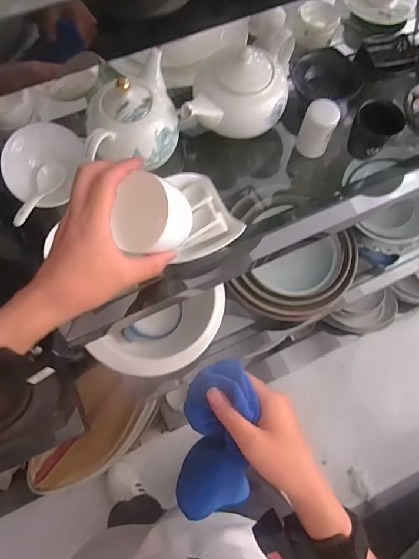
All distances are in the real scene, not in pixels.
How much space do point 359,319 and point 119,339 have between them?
0.894 meters

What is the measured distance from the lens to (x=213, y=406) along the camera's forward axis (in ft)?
1.133

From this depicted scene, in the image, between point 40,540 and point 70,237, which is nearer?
point 70,237

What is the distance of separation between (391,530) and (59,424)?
1118 millimetres

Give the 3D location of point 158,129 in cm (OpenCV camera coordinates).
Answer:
(-7.2, -20.8, 51.7)

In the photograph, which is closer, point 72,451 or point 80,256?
point 80,256

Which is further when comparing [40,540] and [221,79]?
[40,540]

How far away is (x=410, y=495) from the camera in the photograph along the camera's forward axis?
1.220 metres

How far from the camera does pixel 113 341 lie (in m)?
0.692

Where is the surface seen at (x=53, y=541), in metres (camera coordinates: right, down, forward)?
(-0.501, 0.839, 1.192)

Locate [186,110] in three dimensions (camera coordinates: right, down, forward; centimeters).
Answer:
(-3.2, -23.1, 51.0)

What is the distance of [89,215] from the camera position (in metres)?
0.300

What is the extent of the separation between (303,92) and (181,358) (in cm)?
51.7

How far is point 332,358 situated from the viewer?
139.3 centimetres

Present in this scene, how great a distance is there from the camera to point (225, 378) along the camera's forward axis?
351 mm

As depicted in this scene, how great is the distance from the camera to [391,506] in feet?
4.034

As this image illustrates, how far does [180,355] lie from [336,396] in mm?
910

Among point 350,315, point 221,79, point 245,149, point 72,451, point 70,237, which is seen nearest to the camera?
point 70,237

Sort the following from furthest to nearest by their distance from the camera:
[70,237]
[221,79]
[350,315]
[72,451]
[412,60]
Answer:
1. [350,315]
2. [72,451]
3. [412,60]
4. [221,79]
5. [70,237]

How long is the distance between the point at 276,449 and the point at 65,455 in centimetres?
97.3

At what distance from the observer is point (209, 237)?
1.680 ft

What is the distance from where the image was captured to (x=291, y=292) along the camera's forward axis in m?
0.787

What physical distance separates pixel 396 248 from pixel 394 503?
0.903 m
